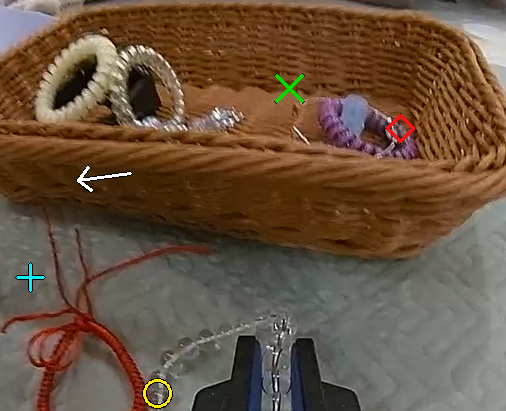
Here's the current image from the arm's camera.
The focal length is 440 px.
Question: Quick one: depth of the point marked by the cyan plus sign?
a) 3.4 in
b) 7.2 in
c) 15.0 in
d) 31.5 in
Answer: b) 7.2 in

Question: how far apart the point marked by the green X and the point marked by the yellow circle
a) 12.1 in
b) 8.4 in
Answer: b) 8.4 in

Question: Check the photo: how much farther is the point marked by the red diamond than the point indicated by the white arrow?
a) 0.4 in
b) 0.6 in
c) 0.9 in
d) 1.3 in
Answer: d) 1.3 in

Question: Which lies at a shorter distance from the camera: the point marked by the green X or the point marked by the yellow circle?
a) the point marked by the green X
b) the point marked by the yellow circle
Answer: b) the point marked by the yellow circle

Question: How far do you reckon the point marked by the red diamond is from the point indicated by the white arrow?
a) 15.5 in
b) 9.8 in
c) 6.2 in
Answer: c) 6.2 in

